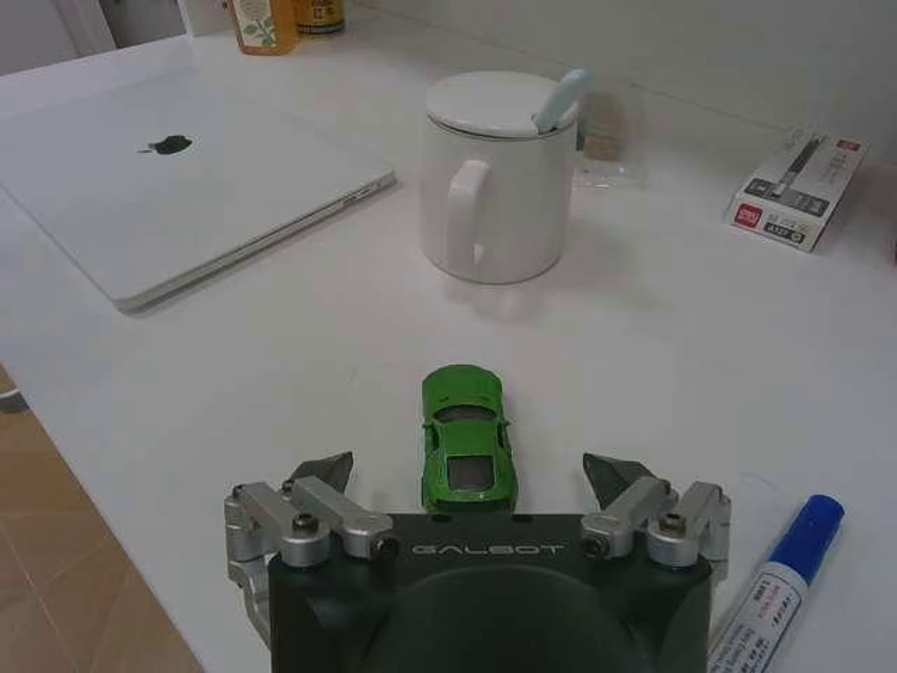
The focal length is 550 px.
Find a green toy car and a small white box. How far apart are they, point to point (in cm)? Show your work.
Green toy car: pixel (467, 435), depth ≈ 22.3 cm
Small white box: pixel (800, 174), depth ≈ 38.5 cm
Difference across the image ≈ 29.0 cm
Depth difference = 38.5 − 22.3 = 16.2 cm
Total distance = √(difference across the image² + depth difference²) = √(29.0² + 16.2²) = 33.2 cm
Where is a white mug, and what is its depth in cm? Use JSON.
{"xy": [495, 175], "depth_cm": 27.9}
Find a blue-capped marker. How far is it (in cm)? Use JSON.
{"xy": [774, 588], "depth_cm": 19.5}
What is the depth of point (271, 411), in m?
0.261
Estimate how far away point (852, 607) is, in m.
0.201
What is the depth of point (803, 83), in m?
0.458
